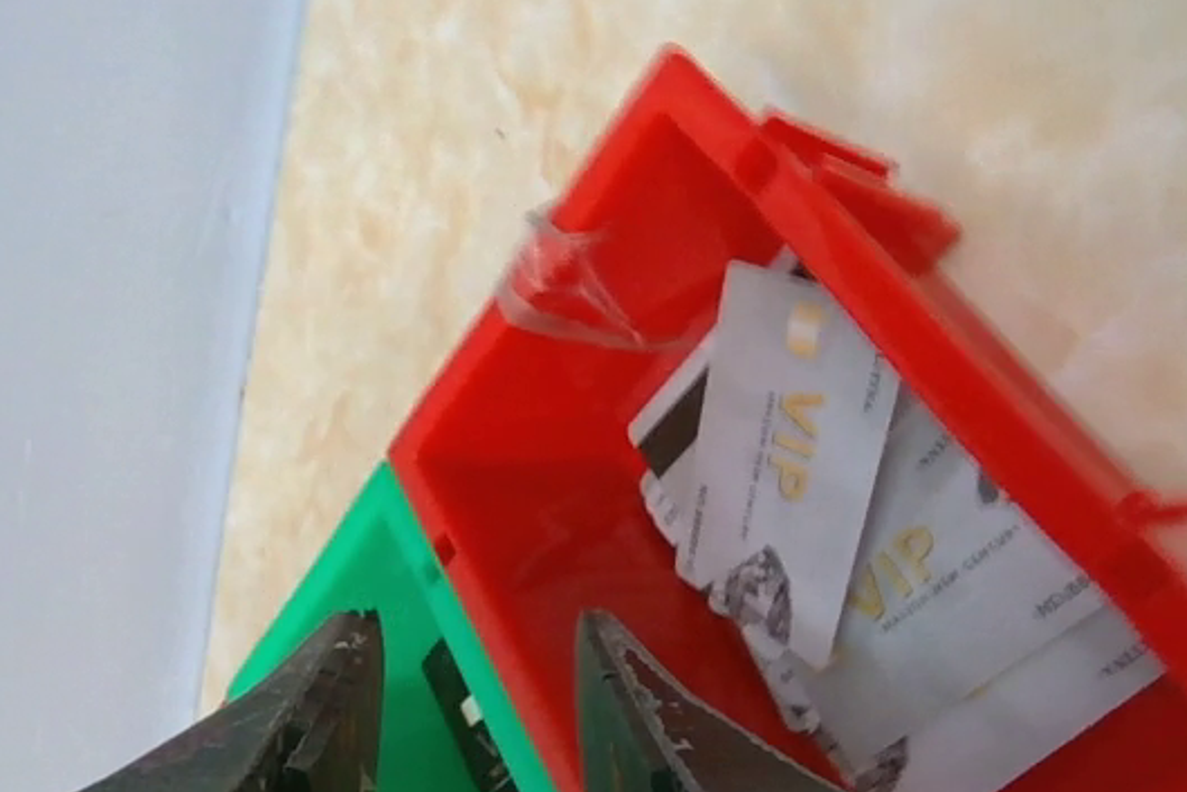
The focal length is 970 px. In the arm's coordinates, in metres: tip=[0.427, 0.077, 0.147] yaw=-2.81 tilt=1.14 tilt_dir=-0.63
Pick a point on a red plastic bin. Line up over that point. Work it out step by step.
Red plastic bin: at (654, 229)
Going straight down, the gripper lands at: (880, 583)
Gap right in the picture ~ -0.026 m
Gap up in the picture ~ 0.078 m
Picture right, in the arm's axes = (cos(yaw), sin(yaw)) = (cos(-2.81), sin(-2.81)) = (-0.946, -0.326)
Picture up, in the arm's axes = (-sin(yaw), cos(yaw)) = (0.326, -0.946)
Move = gap right * picture right + gap up * picture up = -0.026 * (-0.946, -0.326) + 0.078 * (0.326, -0.946) = (0.050, -0.065) m
Target = tip + move = (0.427, 0.077) + (0.050, -0.065) = (0.477, 0.012) m
Distance to move = sqrt(0.050**2 + (-0.065)**2) = 0.082 m
Lined up to begin with (within 0.02 m)? 0.082 >= 0.02, so no
